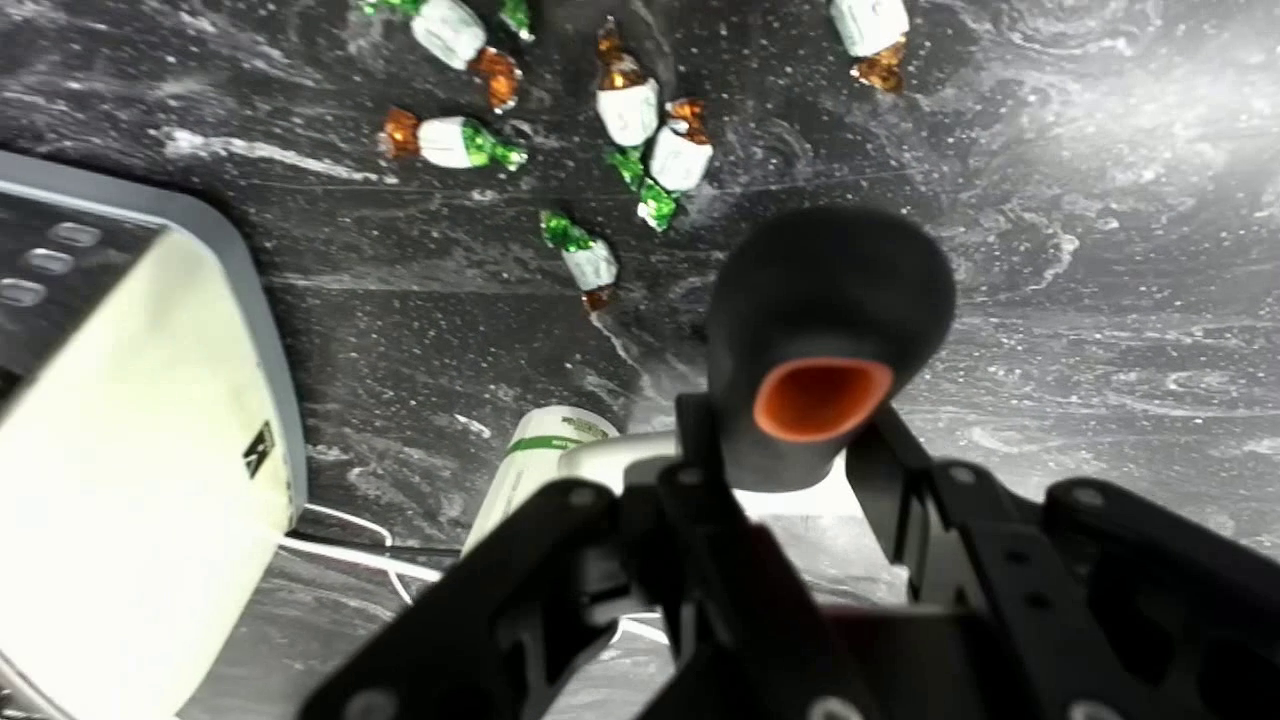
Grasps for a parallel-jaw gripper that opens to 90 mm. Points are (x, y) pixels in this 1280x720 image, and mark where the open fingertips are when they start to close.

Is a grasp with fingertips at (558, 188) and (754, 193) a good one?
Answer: No

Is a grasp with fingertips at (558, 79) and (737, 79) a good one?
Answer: Yes

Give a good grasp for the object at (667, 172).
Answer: [[583, 110], [730, 146]]

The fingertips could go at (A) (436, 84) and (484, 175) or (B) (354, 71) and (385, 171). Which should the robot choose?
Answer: A

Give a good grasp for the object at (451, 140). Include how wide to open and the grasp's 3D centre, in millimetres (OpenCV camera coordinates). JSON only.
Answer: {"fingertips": [[447, 83], [474, 176]], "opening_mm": 40, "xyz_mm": [-73, -91, 290]}

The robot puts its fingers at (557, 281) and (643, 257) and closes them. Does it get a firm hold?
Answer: Yes

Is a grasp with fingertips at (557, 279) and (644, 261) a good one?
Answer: Yes

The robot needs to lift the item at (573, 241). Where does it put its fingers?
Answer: [[556, 275], [641, 259]]

